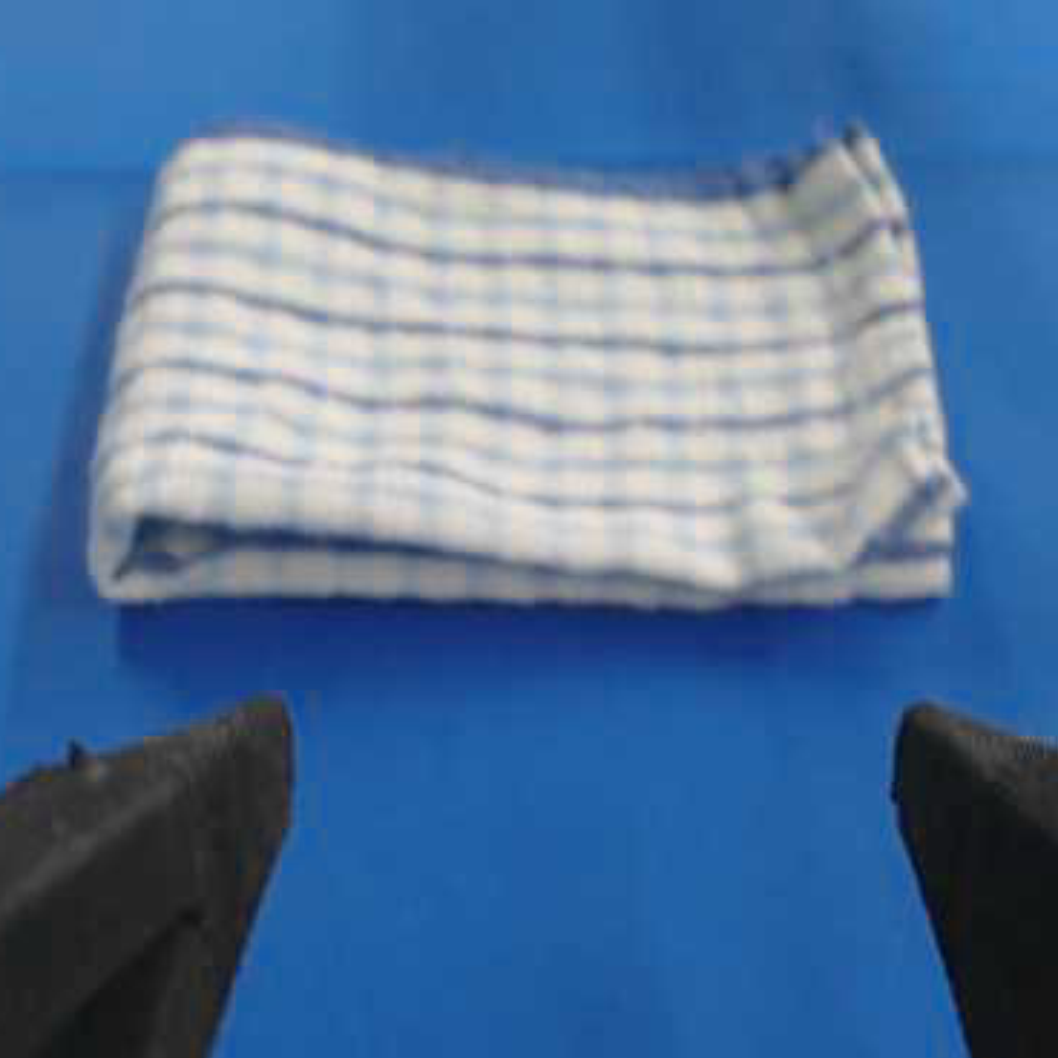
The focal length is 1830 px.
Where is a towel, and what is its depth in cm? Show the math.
Pixel: (409, 375)
Edges: (112, 371), (932, 367)
Size in the image = √((932 - 112)² + (371 - 367)²) = 820 px
Physical size ≈ 17.3 cm
Distance = focal length × physical size / size in the image = 1830 × 17.3 / 820 = 38.6 cm
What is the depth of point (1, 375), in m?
0.412
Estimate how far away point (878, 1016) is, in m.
0.317
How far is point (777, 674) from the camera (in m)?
0.365
